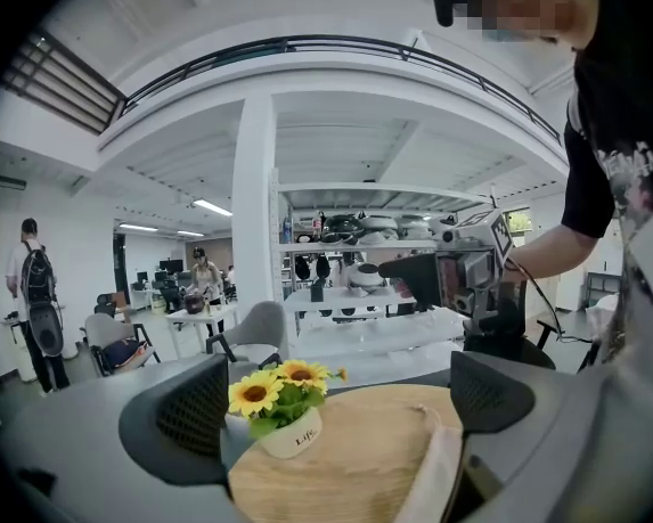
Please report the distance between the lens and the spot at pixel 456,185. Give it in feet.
9.5 ft
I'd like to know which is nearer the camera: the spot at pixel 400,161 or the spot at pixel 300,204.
The spot at pixel 300,204
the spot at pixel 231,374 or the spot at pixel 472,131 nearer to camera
The spot at pixel 231,374
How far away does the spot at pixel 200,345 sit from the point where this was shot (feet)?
7.3 ft
